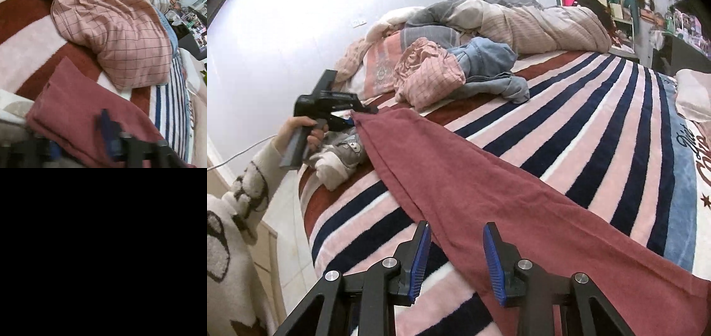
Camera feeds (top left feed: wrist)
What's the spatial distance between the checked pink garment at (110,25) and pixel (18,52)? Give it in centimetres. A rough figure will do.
13

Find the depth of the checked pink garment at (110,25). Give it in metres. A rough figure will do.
0.17

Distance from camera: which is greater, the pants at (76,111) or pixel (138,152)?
pants at (76,111)

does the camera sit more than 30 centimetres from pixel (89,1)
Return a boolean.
False

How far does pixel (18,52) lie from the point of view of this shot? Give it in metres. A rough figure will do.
0.12

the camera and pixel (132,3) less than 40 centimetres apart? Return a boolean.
True

